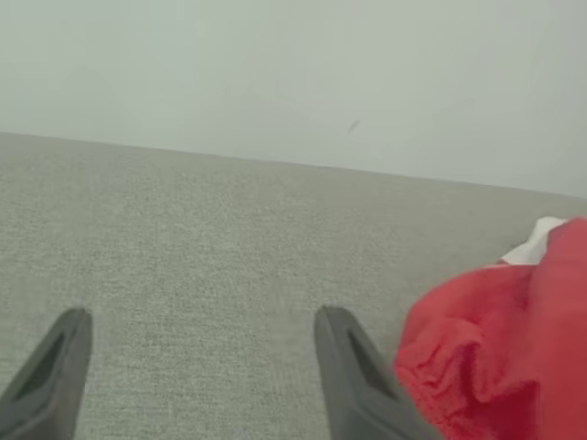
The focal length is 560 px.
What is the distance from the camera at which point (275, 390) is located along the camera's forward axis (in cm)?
23.3

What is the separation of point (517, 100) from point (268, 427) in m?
0.615

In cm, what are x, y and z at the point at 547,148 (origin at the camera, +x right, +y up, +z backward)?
(30.8, 8.3, -76.2)

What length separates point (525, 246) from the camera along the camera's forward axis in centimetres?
38.1

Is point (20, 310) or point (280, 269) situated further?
point (280, 269)

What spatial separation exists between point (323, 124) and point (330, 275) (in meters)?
0.386

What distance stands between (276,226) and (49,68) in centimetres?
36.4

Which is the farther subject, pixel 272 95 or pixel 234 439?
pixel 272 95

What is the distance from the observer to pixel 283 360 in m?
0.249

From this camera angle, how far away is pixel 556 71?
2.370 ft

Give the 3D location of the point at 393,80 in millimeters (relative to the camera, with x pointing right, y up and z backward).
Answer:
(107, 151, -678)

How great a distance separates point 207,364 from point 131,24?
45.4 centimetres

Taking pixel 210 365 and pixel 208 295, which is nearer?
pixel 210 365

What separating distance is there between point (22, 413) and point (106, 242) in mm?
236

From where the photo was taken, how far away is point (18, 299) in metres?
0.243

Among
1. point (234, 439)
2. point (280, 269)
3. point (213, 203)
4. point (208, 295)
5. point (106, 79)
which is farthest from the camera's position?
point (106, 79)

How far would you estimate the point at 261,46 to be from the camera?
62.6 cm

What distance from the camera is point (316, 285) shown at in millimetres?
308

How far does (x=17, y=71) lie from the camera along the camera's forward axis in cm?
57.0

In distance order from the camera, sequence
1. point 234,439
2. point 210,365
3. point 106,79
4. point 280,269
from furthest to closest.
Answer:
point 106,79, point 280,269, point 210,365, point 234,439

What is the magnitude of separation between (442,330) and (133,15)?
482 mm

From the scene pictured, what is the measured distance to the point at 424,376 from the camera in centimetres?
22.2

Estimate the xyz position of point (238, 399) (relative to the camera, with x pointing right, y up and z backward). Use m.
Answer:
(-0.022, -0.074, -0.223)
